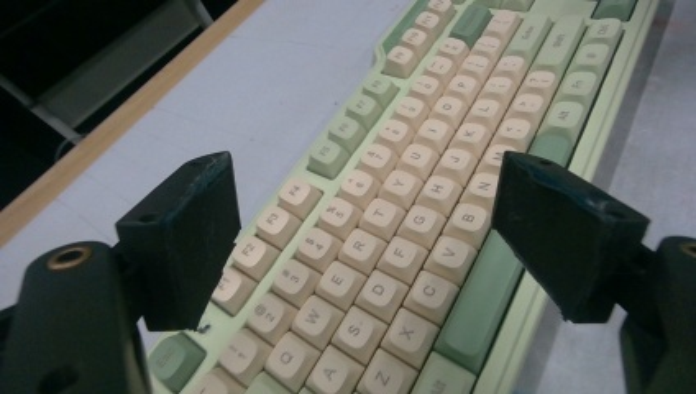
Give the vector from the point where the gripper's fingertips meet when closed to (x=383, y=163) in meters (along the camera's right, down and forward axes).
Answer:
(0.013, -0.013, 0.078)

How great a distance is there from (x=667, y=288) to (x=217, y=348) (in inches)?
6.25

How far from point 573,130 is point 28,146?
1.706 m

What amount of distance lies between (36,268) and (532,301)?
0.503 feet

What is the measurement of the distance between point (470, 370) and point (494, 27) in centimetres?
20.2

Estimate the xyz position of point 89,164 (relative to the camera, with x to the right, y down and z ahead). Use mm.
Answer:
(-263, -33, 359)

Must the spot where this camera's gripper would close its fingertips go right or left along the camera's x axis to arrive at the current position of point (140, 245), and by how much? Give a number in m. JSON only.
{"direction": "left", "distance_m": 0.045}

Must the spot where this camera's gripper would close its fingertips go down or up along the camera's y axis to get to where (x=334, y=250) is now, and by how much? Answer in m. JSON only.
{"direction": "down", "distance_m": 0.029}

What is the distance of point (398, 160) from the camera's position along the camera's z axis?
7.47 inches

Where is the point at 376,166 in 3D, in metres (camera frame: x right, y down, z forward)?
(0.015, -0.016, 0.185)

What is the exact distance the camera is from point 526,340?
13.5 centimetres

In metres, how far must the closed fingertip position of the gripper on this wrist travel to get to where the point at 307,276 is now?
0.070

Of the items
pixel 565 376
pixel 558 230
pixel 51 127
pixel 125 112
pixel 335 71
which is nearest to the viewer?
pixel 558 230

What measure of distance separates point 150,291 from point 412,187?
12.8 cm

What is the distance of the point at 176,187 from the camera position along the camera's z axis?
82 mm

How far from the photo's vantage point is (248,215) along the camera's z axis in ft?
0.782

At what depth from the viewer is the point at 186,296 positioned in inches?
2.98

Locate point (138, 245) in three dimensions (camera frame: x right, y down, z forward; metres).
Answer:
(-0.041, 0.009, 0.069)

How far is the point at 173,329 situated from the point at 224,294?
0.299 feet

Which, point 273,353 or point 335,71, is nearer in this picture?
point 273,353

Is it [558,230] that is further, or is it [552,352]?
[552,352]

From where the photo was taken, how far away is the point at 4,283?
27.1cm

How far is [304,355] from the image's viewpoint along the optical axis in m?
0.144

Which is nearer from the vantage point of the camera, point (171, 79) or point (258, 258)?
point (258, 258)

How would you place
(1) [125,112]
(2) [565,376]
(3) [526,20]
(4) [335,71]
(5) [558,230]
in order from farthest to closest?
(1) [125,112], (4) [335,71], (3) [526,20], (2) [565,376], (5) [558,230]

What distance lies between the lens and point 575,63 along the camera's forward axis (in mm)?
193

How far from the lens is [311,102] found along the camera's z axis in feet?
0.952
